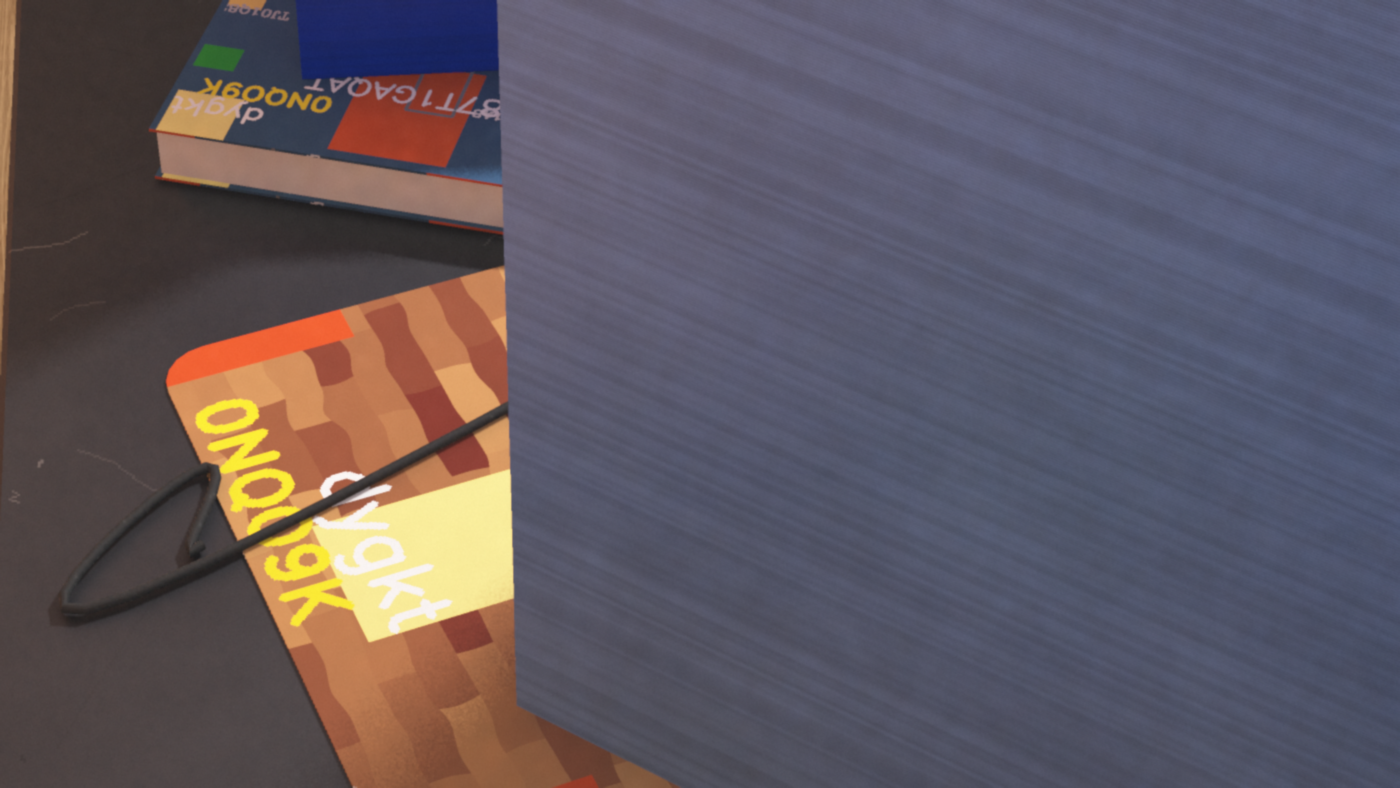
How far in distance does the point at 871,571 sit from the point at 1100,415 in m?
0.086

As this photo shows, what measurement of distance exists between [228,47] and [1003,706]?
38.9 cm

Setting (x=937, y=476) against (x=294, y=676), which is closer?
(x=937, y=476)

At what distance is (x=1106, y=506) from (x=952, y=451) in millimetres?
35

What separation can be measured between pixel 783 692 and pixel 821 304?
0.122 metres

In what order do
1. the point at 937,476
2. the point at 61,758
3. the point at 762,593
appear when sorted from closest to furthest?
1. the point at 937,476
2. the point at 762,593
3. the point at 61,758

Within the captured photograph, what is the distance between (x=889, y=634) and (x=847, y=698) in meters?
0.029

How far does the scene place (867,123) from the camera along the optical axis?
0.595m

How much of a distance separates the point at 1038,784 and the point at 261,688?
21.3 cm

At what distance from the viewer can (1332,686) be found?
0.617m

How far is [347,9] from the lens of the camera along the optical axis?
0.922 m

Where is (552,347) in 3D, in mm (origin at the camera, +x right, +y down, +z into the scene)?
(-33, -10, 688)

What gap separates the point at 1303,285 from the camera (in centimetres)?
56.0

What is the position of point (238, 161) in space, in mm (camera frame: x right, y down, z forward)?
(-139, -70, 923)

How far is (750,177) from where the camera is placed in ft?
2.040

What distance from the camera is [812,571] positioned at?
0.685 m

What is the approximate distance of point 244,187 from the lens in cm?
92.9

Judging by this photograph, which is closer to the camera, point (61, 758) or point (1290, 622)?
point (1290, 622)

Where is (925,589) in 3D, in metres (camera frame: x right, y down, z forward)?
(0.049, 0.043, 0.667)

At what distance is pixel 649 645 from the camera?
0.735 m

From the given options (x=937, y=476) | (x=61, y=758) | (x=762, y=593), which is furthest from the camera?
(x=61, y=758)

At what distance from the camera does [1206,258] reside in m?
0.569

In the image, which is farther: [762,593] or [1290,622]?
[762,593]
